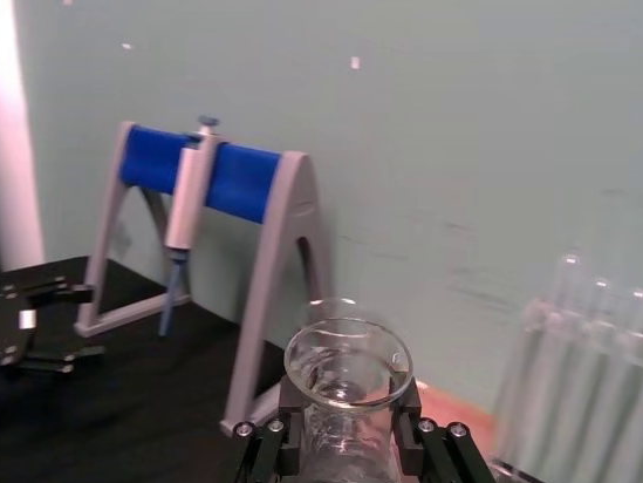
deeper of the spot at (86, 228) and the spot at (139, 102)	spot at (86, 228)
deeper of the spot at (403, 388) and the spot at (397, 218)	spot at (397, 218)
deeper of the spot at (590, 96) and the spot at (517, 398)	spot at (517, 398)
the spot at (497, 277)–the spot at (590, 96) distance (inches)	7
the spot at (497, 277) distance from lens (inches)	16
